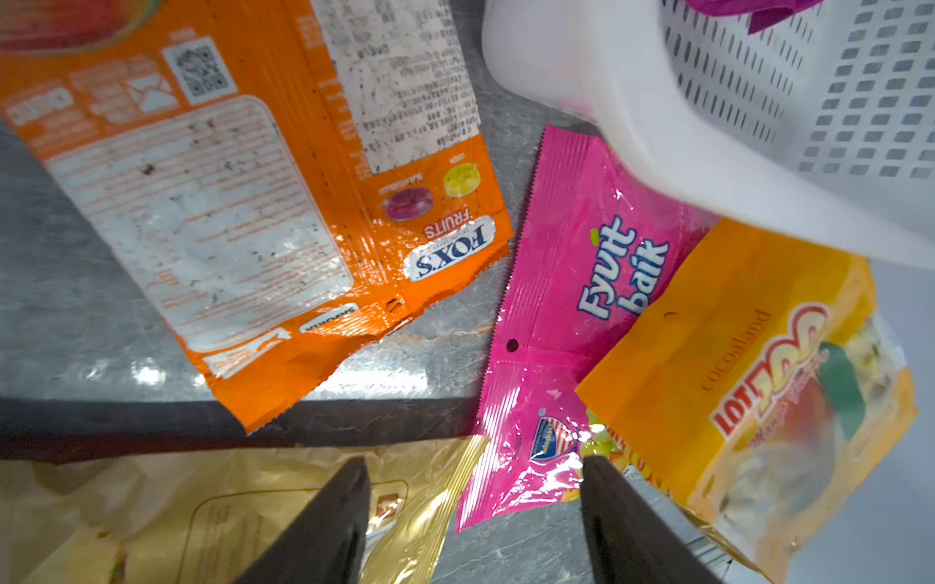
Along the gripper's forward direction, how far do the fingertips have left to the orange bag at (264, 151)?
3.7 cm
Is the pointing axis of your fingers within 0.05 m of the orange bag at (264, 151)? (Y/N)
N
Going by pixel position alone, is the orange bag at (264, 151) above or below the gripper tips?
above
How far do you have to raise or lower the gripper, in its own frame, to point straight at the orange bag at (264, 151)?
7.9 cm up
